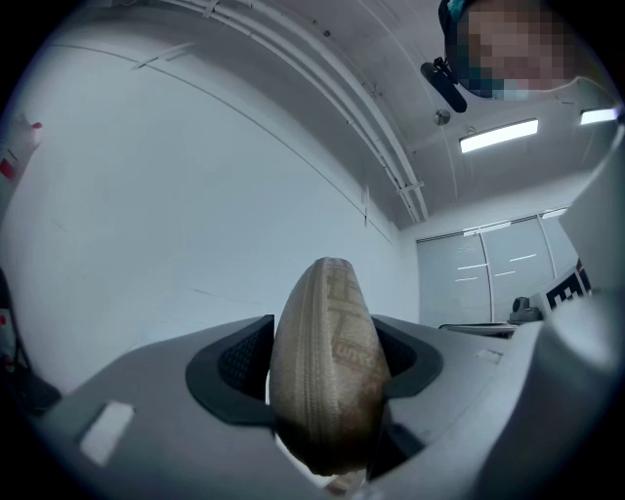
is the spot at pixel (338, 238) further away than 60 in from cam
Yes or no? No
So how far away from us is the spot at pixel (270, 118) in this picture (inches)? 33.9 in
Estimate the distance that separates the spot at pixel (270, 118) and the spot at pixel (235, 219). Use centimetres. 85.2 cm
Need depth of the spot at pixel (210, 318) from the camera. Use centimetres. 50.6 cm
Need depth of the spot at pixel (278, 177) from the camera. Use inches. 33.7 in
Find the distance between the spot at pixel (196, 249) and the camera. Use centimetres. 51.7 cm
